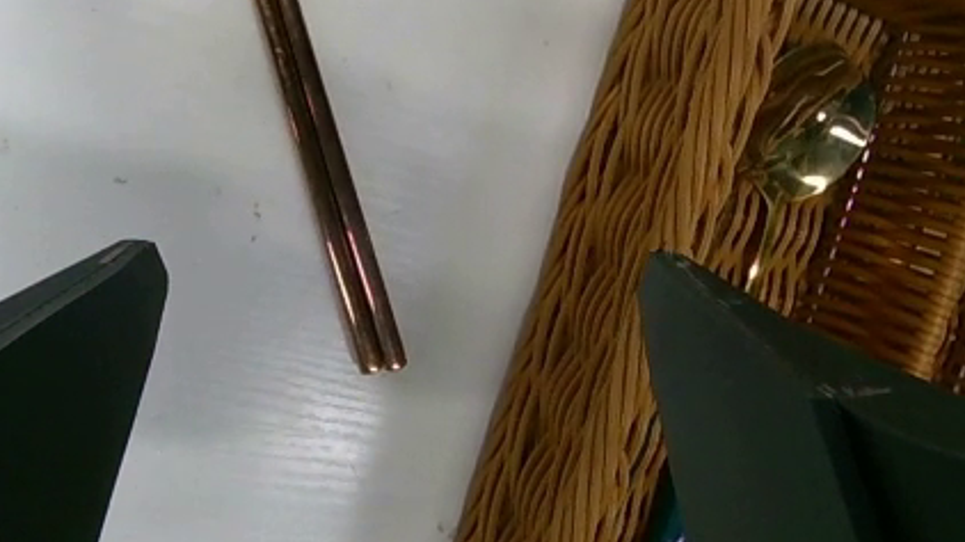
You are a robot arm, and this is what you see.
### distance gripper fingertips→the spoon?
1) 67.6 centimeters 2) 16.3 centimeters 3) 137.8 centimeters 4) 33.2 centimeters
2) 16.3 centimeters

